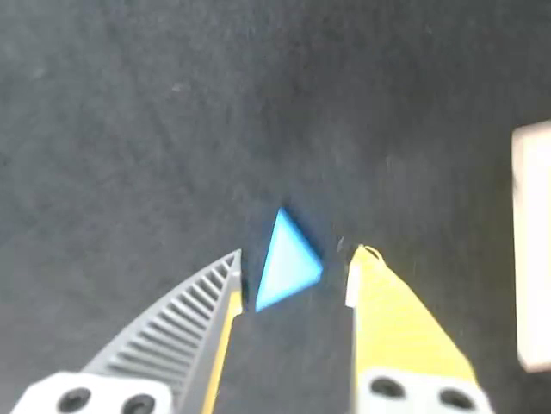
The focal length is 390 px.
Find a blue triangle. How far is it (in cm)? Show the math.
Position in the image: (294, 267)
Opposite edges: (266, 258), (320, 272)
Size in pixels = √((320 - 266)² + (272 - 258)²) = 56 px
Actual size ≈ 2.4 cm
Distance from the camera = focal length × actual size / size in pixels = 390 × 2.4 / 56 = 16.7 cm
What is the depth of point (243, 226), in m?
0.159
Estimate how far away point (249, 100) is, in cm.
13.6
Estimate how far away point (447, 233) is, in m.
0.162
